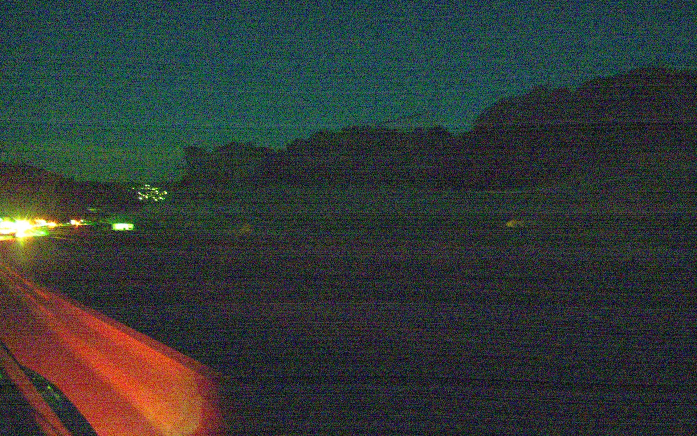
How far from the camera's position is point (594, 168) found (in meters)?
72.2

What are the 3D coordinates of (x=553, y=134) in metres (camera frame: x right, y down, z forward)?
(45.59, -17.38, 78.36)

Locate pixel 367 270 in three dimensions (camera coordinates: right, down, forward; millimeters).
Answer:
(703, 1487, 10227)

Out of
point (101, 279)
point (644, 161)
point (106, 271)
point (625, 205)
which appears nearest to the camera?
point (101, 279)

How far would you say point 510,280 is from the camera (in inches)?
314

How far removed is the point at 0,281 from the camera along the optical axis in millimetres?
9154

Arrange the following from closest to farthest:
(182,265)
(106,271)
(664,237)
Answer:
1. (106,271)
2. (182,265)
3. (664,237)

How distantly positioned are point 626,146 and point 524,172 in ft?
66.0

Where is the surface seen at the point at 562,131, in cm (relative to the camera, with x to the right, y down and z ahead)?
(4694, -1765, 7746)

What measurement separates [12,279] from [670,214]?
216 ft

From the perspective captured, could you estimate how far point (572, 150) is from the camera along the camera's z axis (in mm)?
76234

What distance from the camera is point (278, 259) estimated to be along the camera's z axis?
1376 cm

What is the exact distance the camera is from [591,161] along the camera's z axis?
7492 cm

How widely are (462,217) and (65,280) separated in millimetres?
63878

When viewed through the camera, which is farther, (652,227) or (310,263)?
(652,227)

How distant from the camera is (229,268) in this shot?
38.2 ft

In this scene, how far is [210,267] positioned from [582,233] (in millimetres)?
56148

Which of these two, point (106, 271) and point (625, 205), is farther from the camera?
point (625, 205)

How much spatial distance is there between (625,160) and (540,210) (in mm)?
27691

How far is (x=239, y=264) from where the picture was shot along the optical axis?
1292 cm

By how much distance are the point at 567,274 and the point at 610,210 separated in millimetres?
60407

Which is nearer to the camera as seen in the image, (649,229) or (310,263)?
(310,263)

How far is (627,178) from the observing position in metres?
61.2
